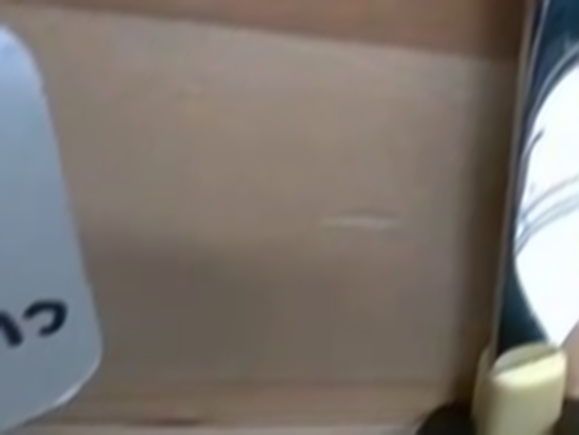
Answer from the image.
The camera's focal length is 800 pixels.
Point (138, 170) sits 75 millimeters from the camera.
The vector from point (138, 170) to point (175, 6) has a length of 15 millimeters.
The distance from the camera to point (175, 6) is 68 millimeters.
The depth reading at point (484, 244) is 81 millimeters.
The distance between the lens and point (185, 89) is 72 millimeters.
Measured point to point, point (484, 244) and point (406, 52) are 23 millimeters apart.
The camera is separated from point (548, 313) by 84 millimeters.
